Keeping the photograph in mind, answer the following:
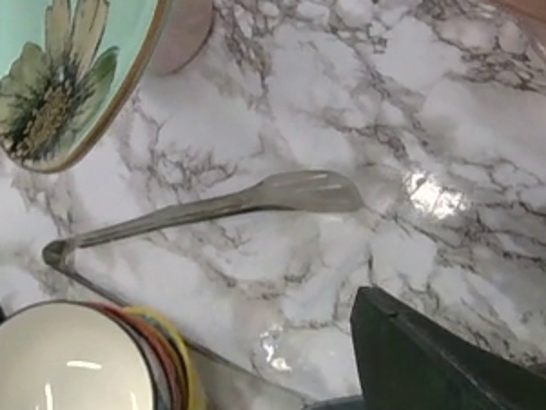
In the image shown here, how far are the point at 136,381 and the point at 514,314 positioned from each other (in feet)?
0.63

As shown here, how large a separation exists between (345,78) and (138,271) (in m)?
0.20

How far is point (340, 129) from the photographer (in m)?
0.47

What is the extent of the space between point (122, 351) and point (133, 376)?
0.01m

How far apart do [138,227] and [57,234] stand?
0.318ft

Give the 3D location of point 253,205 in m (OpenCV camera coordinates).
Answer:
(-0.014, 0.001, 0.473)

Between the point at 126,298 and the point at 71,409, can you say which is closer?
the point at 71,409

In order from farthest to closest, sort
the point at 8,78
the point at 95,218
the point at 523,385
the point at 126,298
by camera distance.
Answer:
the point at 95,218, the point at 126,298, the point at 8,78, the point at 523,385

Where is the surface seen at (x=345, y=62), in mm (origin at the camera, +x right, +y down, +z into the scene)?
(47, -96, 490)

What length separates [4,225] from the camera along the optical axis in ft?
2.09

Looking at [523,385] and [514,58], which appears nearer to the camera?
[523,385]

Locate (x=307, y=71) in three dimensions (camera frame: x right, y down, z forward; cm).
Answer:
(2.3, -9.3, 50.5)

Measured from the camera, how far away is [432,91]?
1.459 ft

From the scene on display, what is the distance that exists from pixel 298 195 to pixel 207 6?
211 millimetres

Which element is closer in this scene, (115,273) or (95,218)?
(115,273)

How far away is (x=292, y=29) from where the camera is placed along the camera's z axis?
0.53 metres

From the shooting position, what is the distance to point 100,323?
365 millimetres

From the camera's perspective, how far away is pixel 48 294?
57.1cm

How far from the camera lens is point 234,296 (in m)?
0.47

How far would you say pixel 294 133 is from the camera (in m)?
0.49

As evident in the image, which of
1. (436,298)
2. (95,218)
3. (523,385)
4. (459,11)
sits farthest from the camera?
(95,218)

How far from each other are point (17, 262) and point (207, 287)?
22.0cm

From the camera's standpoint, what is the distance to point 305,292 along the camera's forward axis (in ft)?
1.45
